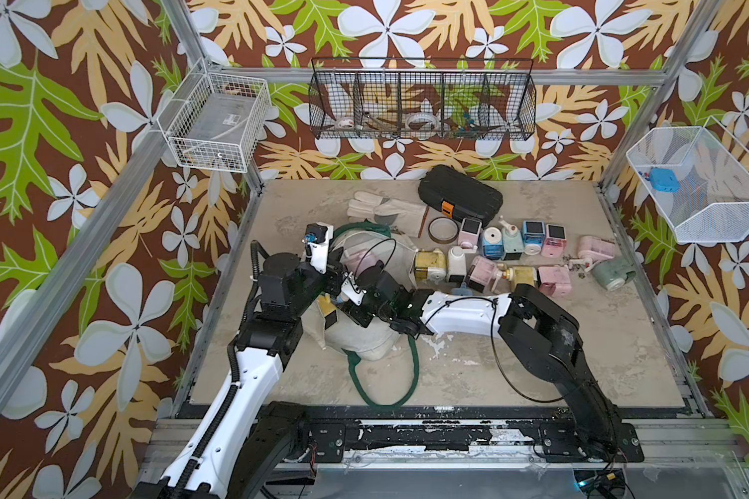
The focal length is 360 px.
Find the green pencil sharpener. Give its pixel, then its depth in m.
(513, 250), 1.000 m
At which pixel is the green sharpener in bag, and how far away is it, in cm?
(613, 273), 96.1 cm
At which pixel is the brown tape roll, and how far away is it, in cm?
(442, 230), 111.1 cm
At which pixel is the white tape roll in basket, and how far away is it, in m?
(418, 120), 1.004 m
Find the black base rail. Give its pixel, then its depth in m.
(386, 433), 0.774 m
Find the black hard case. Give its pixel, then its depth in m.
(457, 194), 1.129 m
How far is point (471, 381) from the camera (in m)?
0.84
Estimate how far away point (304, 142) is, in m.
1.15
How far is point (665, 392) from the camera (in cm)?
83.2
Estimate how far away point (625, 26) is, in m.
0.87
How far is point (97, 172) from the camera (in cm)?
63.4
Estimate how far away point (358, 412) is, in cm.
81.2
